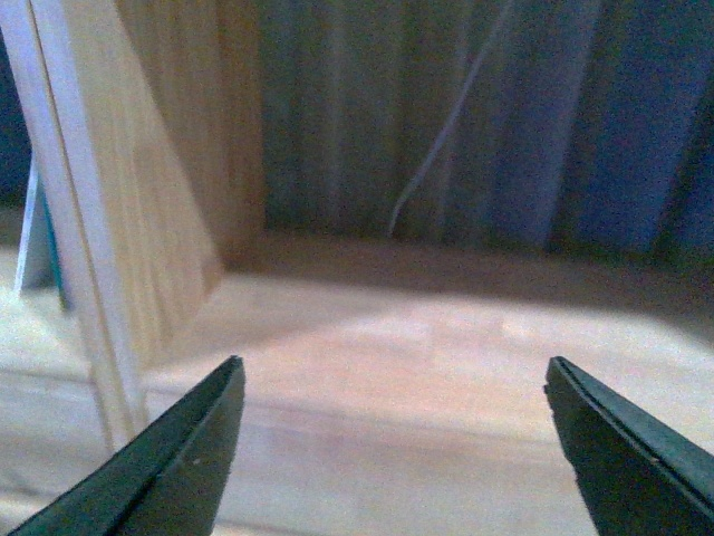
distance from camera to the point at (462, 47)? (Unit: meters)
Around 0.537 m.
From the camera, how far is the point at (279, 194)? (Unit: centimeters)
Around 64.8 cm.
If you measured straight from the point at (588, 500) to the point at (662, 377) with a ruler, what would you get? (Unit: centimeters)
Around 34.5 cm.
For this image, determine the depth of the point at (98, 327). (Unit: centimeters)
Around 31.3 cm.
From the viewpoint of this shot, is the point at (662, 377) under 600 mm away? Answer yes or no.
Yes.
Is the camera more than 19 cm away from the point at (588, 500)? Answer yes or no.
No.
